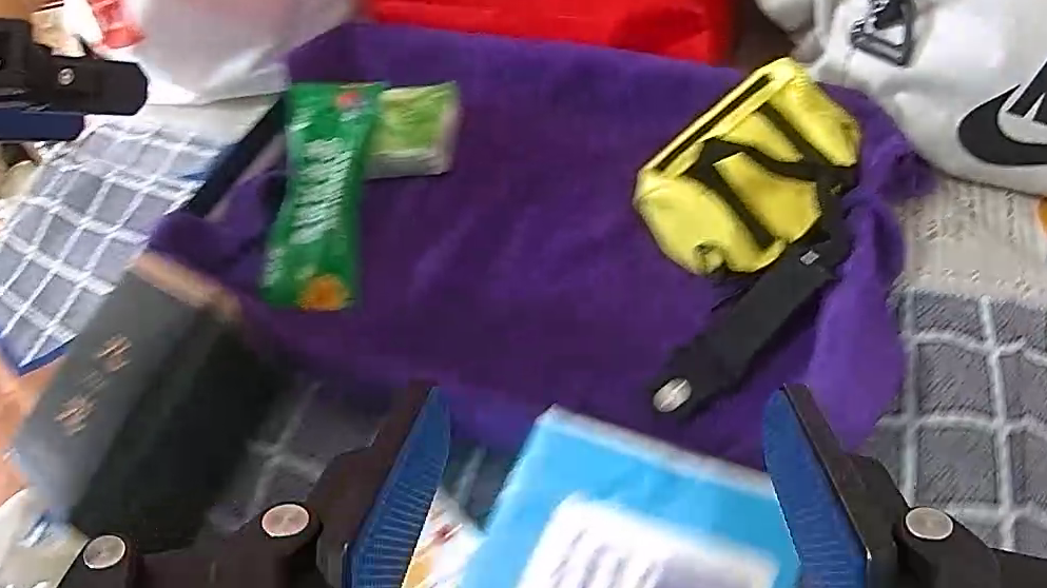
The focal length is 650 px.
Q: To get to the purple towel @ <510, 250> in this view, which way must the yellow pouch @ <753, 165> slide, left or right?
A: left
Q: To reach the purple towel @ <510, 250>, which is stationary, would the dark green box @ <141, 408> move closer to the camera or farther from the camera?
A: farther
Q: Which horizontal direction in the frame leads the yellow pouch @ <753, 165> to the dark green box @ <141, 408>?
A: left
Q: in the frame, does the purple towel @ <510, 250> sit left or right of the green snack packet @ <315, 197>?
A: right
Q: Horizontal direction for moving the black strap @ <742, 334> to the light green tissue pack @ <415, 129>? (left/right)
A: left
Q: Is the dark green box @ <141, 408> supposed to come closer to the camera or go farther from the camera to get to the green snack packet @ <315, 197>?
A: farther
